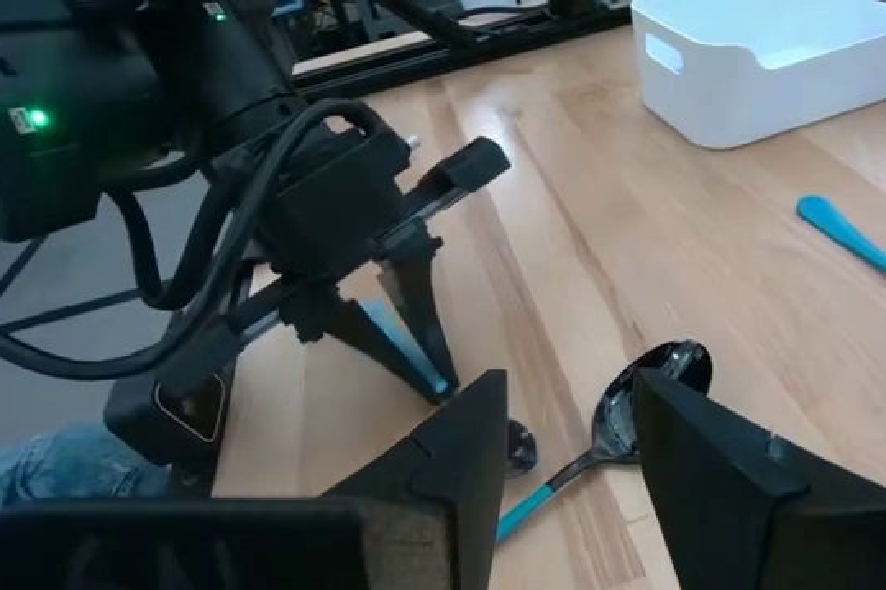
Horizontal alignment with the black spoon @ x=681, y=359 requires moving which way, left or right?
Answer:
Right.
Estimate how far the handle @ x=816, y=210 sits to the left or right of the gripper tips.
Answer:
Right by 17.5 cm.
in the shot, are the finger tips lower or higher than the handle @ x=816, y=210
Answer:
Lower.
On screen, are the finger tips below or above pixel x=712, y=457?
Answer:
Above.
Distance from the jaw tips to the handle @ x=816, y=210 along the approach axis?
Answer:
23.1 cm.
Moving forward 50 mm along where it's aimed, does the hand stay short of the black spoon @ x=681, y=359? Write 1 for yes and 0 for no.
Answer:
1
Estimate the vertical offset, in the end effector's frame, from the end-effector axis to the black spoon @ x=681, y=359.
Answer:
Down by 5.3 cm.
